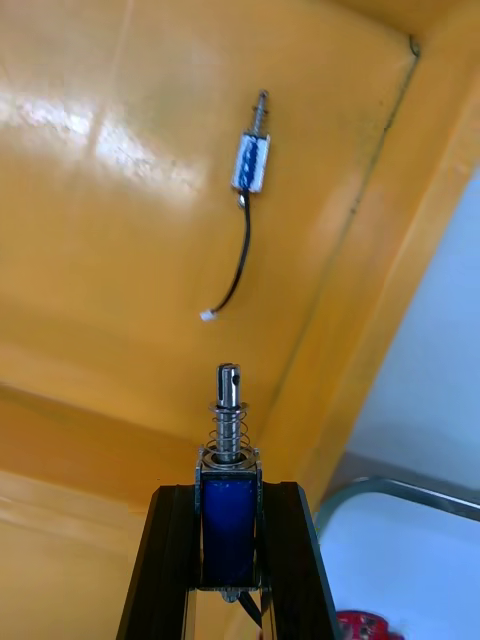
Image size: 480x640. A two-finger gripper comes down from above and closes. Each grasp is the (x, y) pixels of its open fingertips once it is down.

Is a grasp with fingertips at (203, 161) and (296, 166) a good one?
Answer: Yes

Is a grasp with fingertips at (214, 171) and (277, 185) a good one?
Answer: Yes

